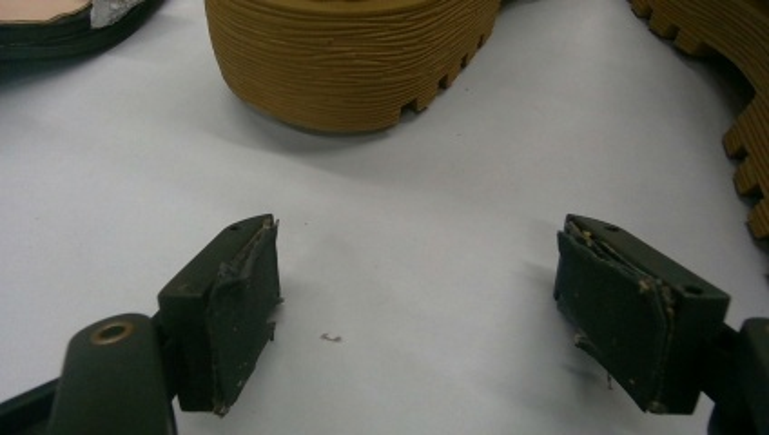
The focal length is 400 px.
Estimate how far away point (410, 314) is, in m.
0.103
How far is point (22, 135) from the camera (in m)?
0.141
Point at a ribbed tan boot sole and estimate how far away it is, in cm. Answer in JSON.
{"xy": [332, 62], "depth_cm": 11.4}
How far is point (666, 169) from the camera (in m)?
0.132
